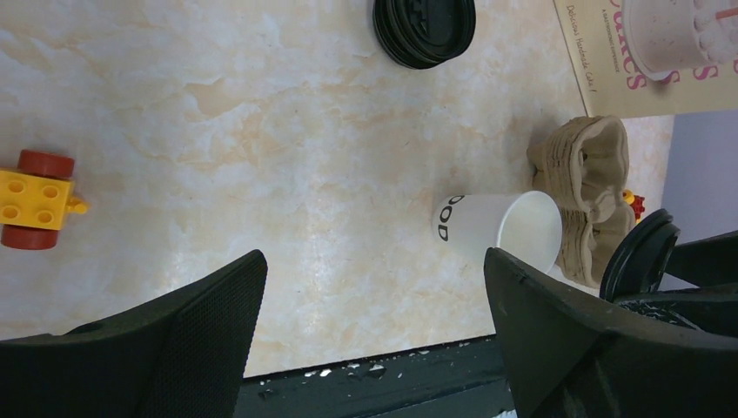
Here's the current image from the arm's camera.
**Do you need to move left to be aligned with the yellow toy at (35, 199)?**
Yes.

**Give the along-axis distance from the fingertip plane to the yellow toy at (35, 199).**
Approximately 7.1 cm.

